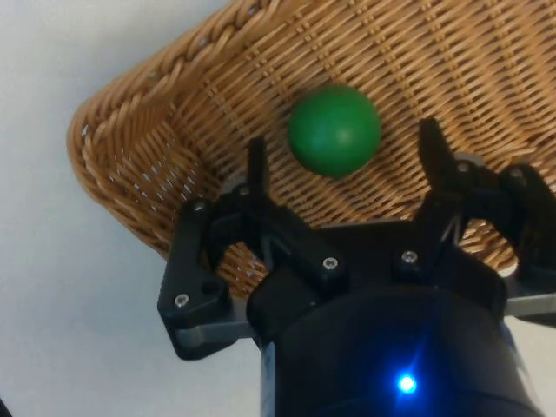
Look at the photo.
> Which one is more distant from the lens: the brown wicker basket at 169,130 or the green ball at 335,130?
the brown wicker basket
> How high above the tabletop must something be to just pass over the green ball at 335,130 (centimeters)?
6.2 centimetres
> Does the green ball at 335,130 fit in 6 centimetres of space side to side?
yes
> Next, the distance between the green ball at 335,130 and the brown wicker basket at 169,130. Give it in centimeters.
9.1 centimetres
